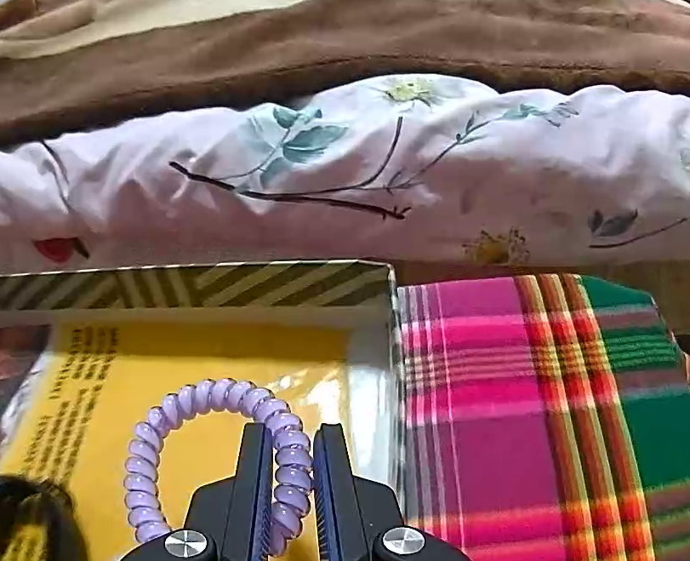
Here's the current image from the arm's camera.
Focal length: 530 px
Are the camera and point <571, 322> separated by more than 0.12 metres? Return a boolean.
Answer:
true
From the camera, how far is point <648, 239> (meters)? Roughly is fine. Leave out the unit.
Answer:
0.39
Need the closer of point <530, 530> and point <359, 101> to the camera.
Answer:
point <530, 530>
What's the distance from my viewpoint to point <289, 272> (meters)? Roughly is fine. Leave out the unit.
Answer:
0.18
